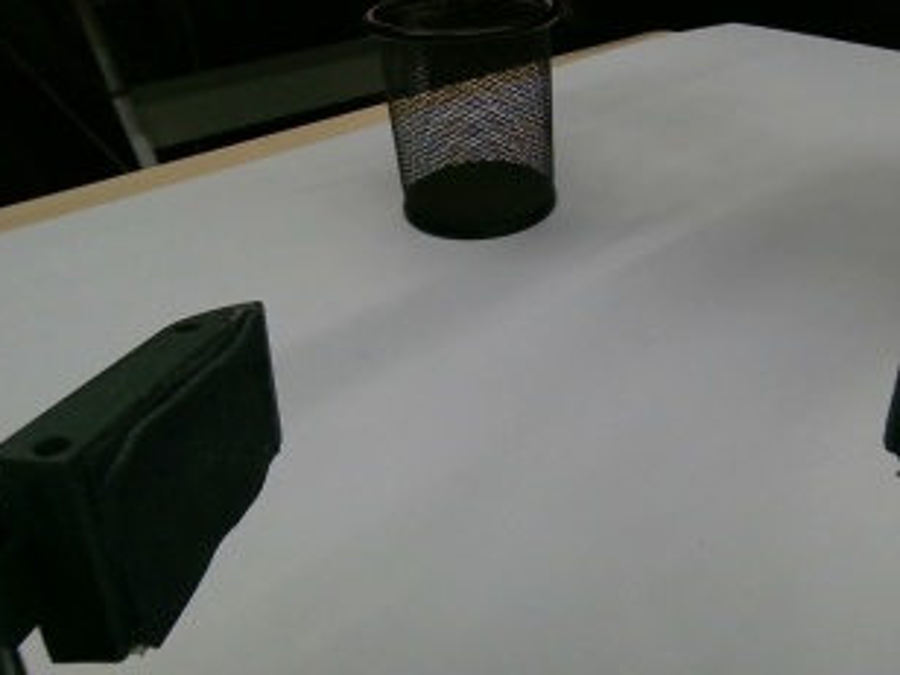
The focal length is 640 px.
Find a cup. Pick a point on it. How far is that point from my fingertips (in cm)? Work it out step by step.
Where the fingertips would meet: at (594, 336), depth: about 11.2 cm
Cup: at (474, 112), depth: about 28.7 cm
Ahead = object depth - fingertip depth = 28.7 - 11.2 = 17.5 cm
Right of the fingertips: about -3.9 cm
Down from the fingertips: about -9.8 cm
Total distance = sqrt(ahead^2 + right^2 + down^2) = sqrt(17.5^2 + (-3.9)^2 + (-9.8)^2) = 20.4 cm
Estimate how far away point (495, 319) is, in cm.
26.6
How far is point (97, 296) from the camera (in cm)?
28.8
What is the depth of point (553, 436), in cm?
21.3
